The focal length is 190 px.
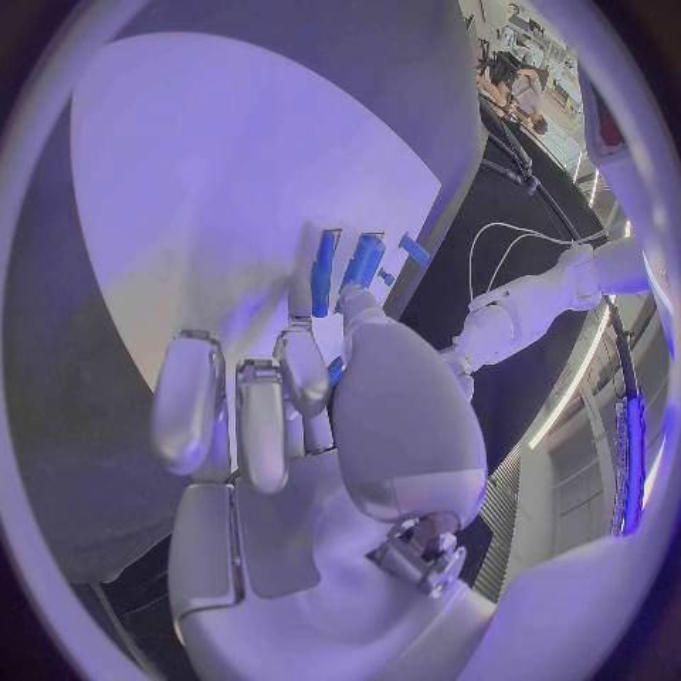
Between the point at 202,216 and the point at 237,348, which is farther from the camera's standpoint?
the point at 237,348

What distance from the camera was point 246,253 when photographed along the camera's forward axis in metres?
0.092

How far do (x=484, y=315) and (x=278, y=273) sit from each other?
0.367 m

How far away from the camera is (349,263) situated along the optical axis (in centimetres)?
14.7

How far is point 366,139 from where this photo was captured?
10.1 centimetres

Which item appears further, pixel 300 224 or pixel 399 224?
pixel 399 224

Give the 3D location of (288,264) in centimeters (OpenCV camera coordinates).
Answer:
(-3.0, -4.0, 12.2)

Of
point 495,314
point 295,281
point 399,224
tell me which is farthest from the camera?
point 495,314

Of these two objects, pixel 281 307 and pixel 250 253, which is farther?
pixel 281 307

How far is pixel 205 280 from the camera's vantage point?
0.264 feet

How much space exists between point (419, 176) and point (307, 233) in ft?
0.545

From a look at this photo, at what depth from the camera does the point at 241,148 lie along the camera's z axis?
5.8 cm

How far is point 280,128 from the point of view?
0.063m

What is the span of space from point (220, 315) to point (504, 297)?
45.5 centimetres

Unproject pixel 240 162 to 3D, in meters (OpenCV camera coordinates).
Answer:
(-0.039, -0.059, 0.061)

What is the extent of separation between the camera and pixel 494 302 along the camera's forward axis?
307mm

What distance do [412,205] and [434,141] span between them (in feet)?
0.235

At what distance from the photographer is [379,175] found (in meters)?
0.132

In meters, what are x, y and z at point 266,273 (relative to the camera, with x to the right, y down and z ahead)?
(-0.042, -0.033, 0.111)

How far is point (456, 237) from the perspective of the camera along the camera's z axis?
1.939 ft

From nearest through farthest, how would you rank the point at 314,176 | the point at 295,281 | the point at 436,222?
1. the point at 314,176
2. the point at 295,281
3. the point at 436,222

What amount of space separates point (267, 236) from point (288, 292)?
0.153ft

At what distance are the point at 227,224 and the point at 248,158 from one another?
0.026 m
